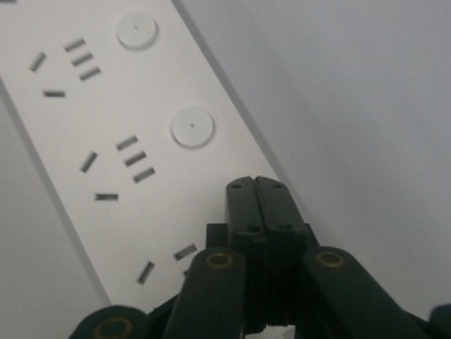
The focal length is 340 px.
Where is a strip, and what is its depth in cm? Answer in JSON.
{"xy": [114, 131], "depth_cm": 11.4}
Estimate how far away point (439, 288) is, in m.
0.136
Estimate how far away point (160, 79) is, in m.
0.118
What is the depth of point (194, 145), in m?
0.111
